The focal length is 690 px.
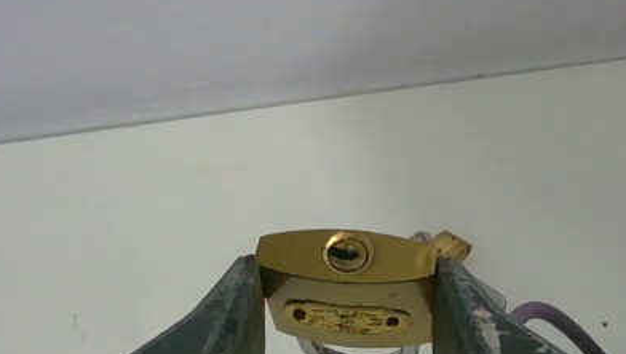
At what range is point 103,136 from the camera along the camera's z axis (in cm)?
67.3

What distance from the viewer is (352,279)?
0.134 metres

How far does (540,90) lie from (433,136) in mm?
159

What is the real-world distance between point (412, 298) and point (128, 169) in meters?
0.532

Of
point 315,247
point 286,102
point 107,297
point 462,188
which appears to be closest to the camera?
point 315,247

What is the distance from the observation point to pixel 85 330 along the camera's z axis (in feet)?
1.587

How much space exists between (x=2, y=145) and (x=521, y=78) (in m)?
0.538

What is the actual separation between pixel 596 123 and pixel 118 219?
471 mm

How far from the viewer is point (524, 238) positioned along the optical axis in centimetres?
55.3

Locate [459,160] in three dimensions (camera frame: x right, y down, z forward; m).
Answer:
(0.138, -0.016, 0.640)

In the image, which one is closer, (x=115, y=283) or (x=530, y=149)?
(x=115, y=283)

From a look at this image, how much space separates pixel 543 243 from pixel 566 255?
2.1cm

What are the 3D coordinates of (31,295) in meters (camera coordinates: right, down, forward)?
(-0.203, 0.086, 0.512)

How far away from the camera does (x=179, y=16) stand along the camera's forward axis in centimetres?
66.3

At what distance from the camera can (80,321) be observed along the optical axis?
1.611 ft

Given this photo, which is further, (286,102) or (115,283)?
(286,102)

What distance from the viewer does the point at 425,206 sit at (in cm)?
58.6

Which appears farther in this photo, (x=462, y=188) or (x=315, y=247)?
(x=462, y=188)

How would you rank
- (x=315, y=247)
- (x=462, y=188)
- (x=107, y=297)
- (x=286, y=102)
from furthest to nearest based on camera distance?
(x=286, y=102), (x=462, y=188), (x=107, y=297), (x=315, y=247)

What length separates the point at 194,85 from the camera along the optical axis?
0.710 metres

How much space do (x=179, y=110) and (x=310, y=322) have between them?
0.597 m

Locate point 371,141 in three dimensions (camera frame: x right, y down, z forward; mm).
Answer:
(57, -34, 664)

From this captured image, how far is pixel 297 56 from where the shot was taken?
72.0cm
